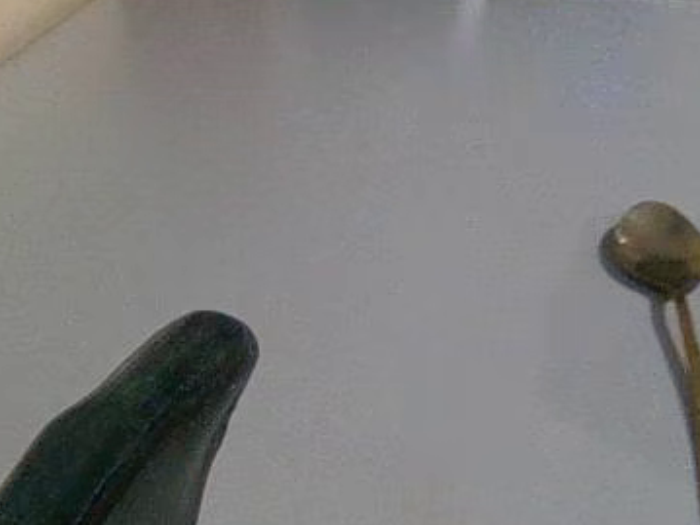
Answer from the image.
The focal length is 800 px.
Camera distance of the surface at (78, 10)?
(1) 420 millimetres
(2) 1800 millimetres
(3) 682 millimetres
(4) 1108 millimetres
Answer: 3
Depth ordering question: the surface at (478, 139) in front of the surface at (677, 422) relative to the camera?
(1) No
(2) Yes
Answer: 1
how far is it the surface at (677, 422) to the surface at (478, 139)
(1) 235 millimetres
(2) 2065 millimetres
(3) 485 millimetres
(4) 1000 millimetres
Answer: 1
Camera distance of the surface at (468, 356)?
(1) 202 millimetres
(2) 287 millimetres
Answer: 2
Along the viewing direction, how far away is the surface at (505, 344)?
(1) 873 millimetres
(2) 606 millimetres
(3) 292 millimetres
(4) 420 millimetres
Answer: 3
